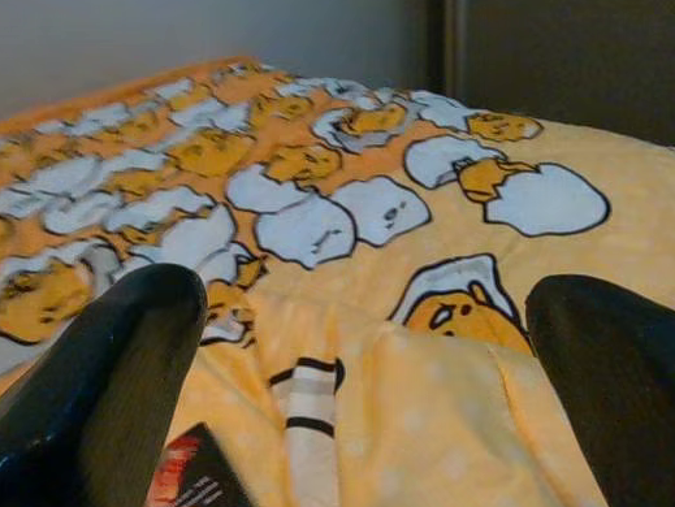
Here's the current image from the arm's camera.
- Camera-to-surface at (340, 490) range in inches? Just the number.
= 9.6
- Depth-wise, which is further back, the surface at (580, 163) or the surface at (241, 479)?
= surface at (580, 163)
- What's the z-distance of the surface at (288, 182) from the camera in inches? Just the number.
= 25.9
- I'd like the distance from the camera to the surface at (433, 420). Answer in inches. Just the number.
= 10.0
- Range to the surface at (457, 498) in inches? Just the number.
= 9.0
